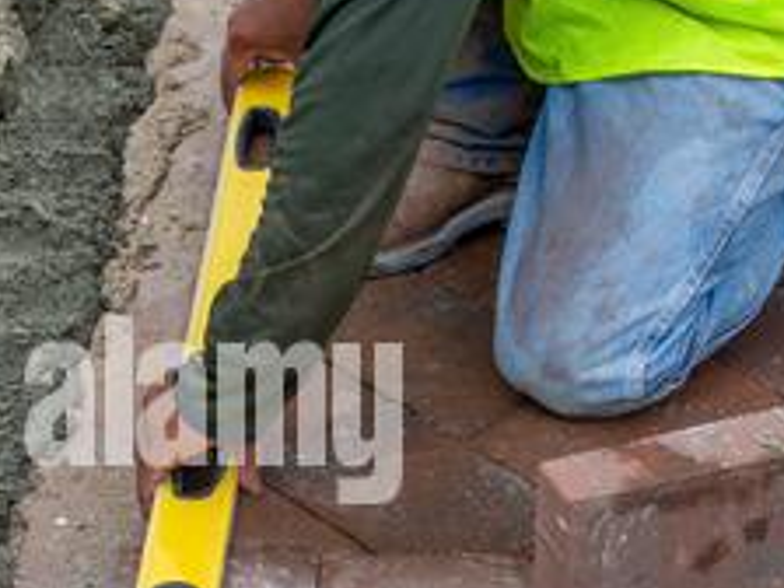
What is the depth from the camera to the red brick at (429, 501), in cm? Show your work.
Edges: (270, 487), (533, 491)
Actual size across the view ≈ 33.8 cm
Size in pixels = √((533 - 270)² + (491 - 487)²) = 263 px
Focal length ≈ 2540 px
Distance from the camera = focal length × actual size / size in pixels = 2540 × 33.8 / 263 = 326.4 cm
